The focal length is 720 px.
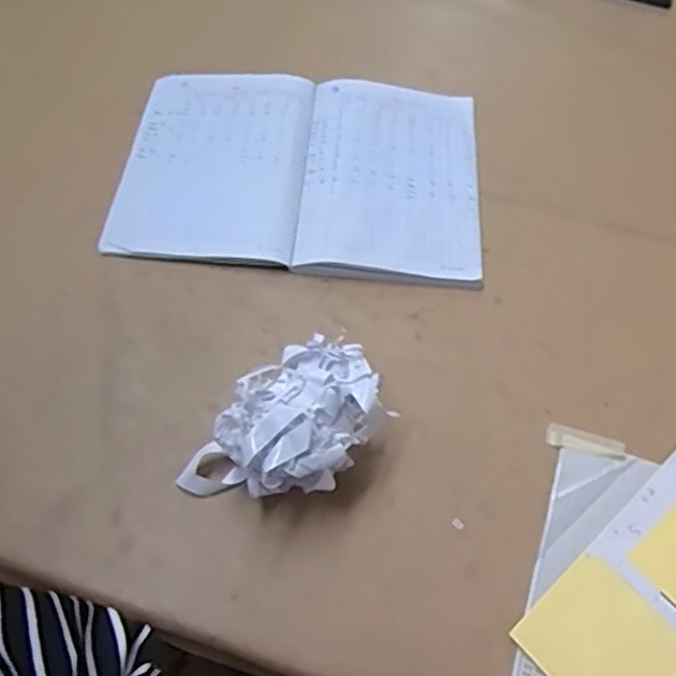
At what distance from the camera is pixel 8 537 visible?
19.51 inches

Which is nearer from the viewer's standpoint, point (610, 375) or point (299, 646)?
point (299, 646)

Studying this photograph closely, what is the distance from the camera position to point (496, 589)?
0.490 metres

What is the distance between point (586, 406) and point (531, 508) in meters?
0.103

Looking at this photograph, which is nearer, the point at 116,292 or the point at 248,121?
the point at 116,292

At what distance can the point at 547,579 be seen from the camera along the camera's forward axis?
49.0cm

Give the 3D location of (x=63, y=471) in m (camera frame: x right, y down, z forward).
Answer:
(-0.199, 0.097, 0.522)

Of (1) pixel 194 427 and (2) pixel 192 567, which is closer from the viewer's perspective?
(2) pixel 192 567

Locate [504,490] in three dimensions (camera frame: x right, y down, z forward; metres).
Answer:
(0.124, 0.113, 0.531)

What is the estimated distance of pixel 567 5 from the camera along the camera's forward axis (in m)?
0.890

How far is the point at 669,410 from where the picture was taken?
57.4 cm

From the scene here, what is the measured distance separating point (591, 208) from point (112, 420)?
0.484 metres

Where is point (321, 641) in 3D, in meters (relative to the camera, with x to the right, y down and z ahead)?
(-0.011, 0.197, 0.467)

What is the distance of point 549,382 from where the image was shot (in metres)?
0.585

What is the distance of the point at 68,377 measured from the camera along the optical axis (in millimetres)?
564

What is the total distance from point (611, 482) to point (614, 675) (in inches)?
5.31

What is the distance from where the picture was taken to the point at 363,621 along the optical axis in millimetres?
477

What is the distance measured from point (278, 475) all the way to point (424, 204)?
0.323 meters

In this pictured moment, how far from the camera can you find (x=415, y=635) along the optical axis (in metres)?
0.473

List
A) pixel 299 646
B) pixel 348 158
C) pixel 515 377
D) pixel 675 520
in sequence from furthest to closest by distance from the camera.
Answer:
pixel 348 158
pixel 515 377
pixel 675 520
pixel 299 646

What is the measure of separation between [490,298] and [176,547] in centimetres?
33.4

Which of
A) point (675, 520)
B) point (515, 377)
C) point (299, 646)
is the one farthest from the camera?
point (515, 377)

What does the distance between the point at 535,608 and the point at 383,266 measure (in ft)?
0.997
